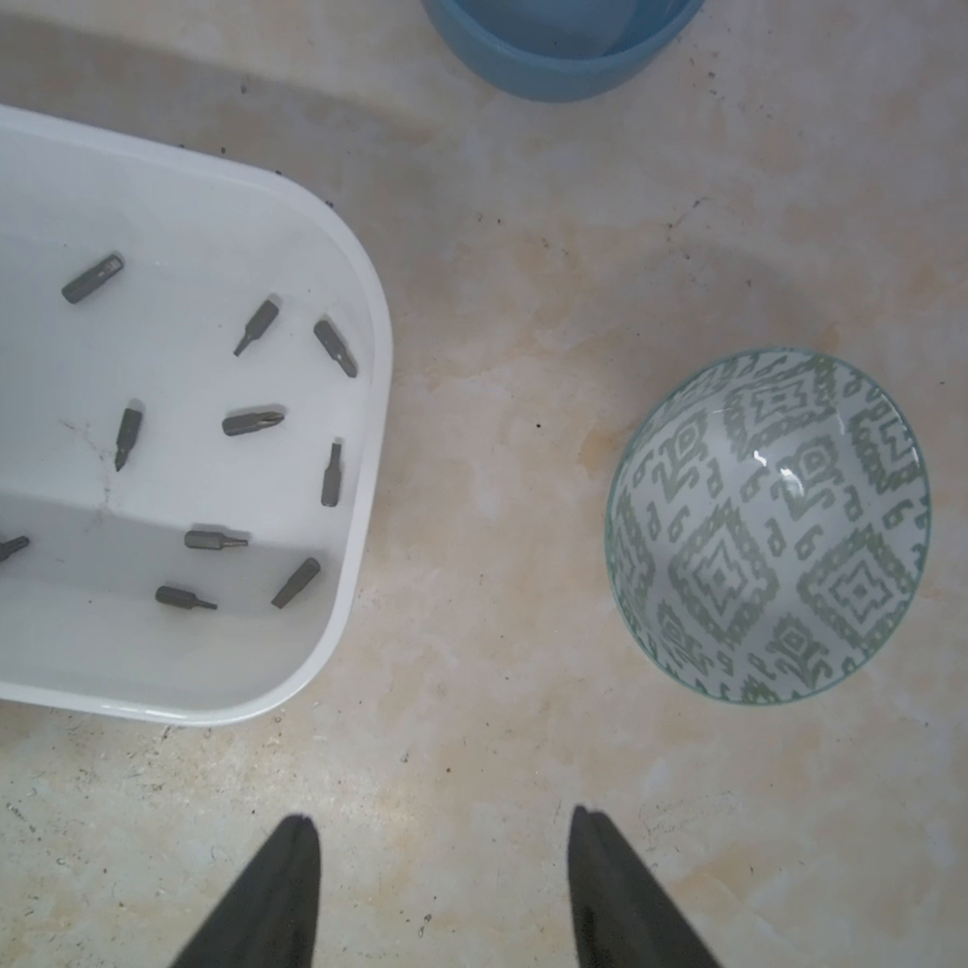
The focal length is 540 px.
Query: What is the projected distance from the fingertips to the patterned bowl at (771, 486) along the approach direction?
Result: 6.0 in.
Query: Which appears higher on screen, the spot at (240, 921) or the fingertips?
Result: The fingertips.
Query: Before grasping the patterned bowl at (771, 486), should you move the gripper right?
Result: Yes.
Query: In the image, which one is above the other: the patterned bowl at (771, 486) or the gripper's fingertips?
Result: The patterned bowl at (771, 486).
